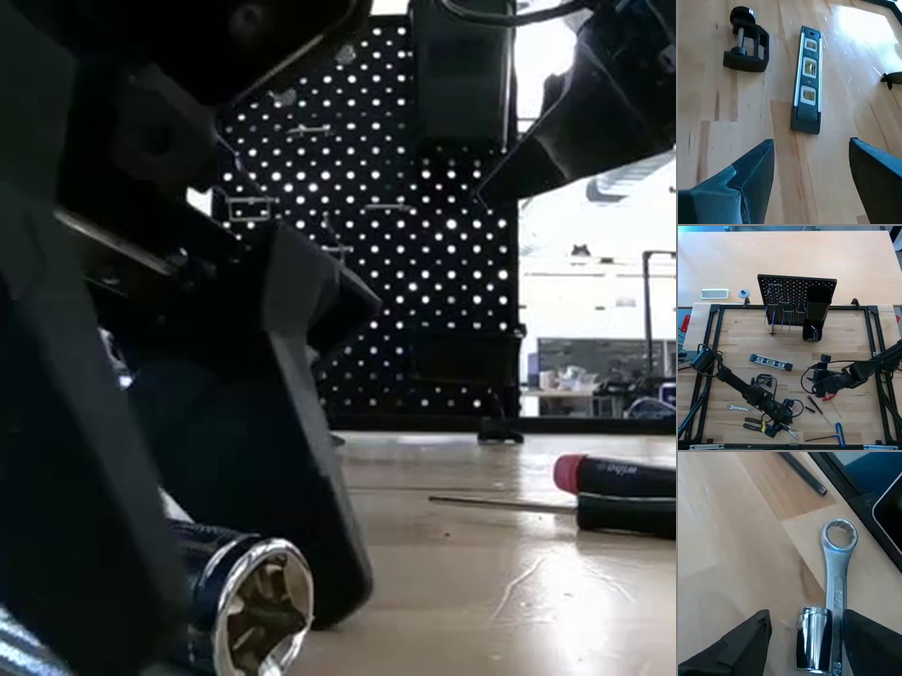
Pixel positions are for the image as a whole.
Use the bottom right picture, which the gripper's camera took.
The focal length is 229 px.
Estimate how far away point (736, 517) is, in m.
0.134
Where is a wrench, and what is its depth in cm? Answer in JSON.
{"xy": [836, 579], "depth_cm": 12.5}
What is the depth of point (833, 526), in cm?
14.4
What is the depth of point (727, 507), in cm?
13.6
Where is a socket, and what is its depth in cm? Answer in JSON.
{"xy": [815, 638], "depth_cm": 9.8}
